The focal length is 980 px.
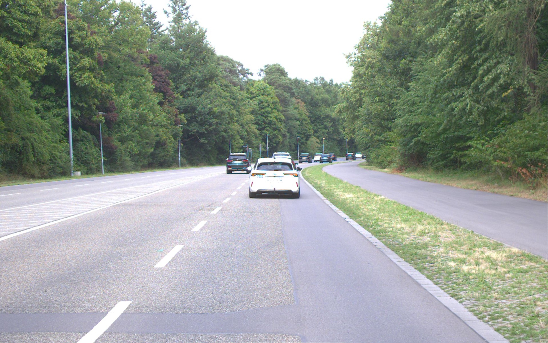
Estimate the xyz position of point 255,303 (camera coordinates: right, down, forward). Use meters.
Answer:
(-0.17, 1.39, 10.08)

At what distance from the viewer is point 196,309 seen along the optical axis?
971cm

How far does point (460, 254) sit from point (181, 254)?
4191 mm

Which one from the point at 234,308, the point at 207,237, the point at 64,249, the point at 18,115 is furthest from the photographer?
the point at 18,115

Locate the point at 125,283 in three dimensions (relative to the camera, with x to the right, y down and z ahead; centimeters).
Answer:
(-173, 136, 1154)

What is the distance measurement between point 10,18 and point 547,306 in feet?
174

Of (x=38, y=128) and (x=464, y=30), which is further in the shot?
(x=38, y=128)

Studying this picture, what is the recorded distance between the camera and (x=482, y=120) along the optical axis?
43.9 metres

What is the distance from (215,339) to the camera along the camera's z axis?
321 inches

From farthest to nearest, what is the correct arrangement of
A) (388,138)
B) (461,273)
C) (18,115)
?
(388,138), (18,115), (461,273)

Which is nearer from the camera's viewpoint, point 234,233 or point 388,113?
point 234,233

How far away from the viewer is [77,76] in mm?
77440

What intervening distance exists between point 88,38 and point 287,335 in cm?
7273

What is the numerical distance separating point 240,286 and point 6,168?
54447 millimetres

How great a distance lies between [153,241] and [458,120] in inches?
1123

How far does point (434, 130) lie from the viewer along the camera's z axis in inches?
1968

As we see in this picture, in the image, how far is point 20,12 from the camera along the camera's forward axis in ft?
189

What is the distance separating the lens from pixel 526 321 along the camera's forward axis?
9.02 metres

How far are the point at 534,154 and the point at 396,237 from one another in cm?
1414

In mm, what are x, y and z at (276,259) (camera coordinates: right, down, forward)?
(59, 1320, 14303)

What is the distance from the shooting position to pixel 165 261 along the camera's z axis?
13.7 metres

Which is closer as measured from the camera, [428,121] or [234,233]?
[234,233]

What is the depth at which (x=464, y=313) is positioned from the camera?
9.67 metres
